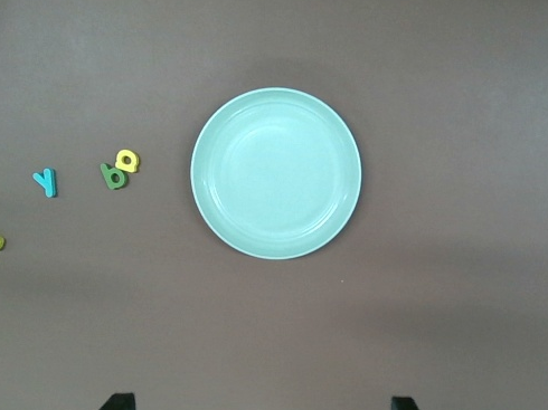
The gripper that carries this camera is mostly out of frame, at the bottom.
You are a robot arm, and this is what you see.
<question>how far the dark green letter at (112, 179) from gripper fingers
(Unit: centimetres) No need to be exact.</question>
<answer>~45 centimeters</answer>
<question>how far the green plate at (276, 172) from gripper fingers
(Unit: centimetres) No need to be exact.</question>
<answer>~39 centimeters</answer>
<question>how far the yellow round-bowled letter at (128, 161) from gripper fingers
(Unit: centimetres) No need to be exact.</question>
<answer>~44 centimeters</answer>
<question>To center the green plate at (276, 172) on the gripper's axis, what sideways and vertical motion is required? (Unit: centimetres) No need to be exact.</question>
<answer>left 1 centimeter, up 11 centimeters</answer>
